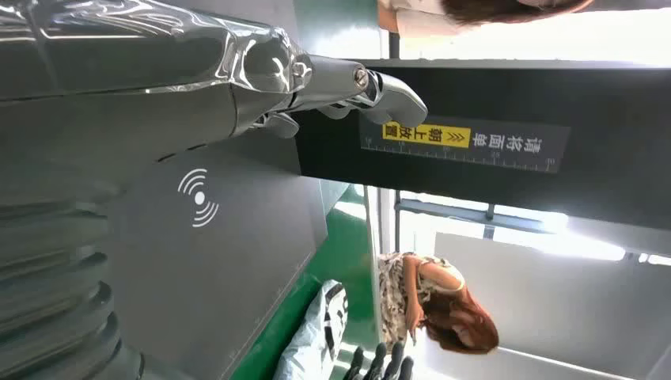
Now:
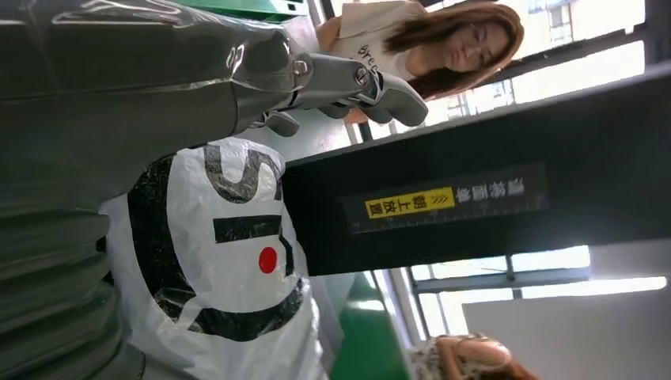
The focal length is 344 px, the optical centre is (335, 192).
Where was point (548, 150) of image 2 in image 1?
[578, 119]
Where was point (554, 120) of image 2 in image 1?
[597, 90]
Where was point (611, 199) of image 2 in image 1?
[615, 181]
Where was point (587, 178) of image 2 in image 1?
[603, 155]
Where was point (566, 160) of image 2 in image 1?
[592, 133]
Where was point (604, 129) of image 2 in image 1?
[642, 112]
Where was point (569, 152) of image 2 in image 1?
[597, 126]
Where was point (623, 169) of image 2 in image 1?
[641, 156]
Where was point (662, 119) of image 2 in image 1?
out of view
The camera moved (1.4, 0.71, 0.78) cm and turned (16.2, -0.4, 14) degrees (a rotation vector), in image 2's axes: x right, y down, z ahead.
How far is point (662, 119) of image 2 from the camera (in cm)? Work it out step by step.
Same point in image 1: out of view, so can't triangulate
Depth ≈ 23.7 cm
